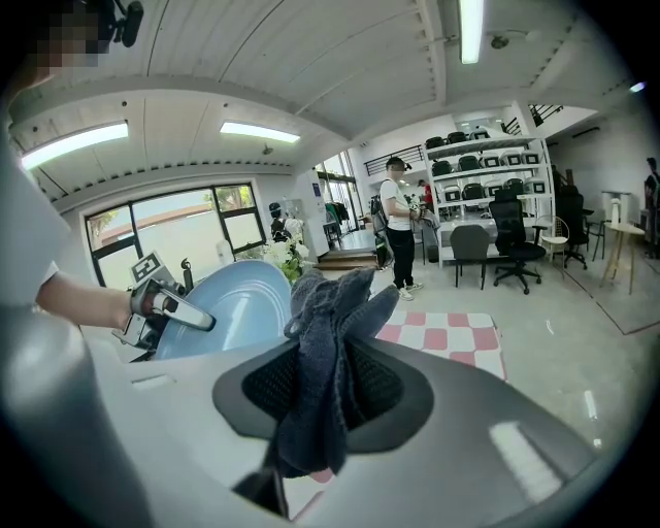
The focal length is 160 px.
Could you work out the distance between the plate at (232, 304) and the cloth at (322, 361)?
176 millimetres

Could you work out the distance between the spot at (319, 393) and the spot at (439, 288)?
2218 millimetres

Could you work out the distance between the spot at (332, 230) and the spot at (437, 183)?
3450 millimetres

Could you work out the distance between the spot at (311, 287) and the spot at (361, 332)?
46 millimetres

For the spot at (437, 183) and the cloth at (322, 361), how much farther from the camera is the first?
1902 millimetres

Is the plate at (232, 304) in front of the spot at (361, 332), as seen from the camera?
nope

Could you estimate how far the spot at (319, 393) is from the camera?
78 millimetres

